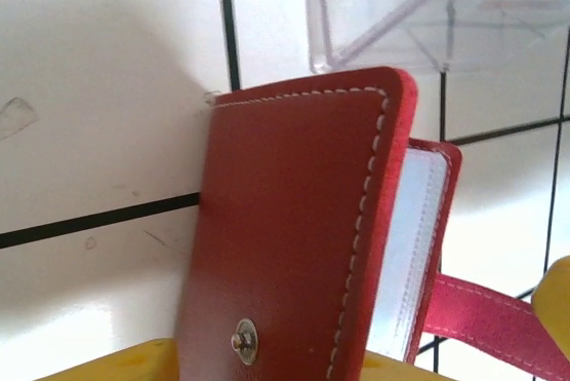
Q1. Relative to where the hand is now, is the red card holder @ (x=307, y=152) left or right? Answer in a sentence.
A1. The side of the gripper that the red card holder @ (x=307, y=152) is on is the right.

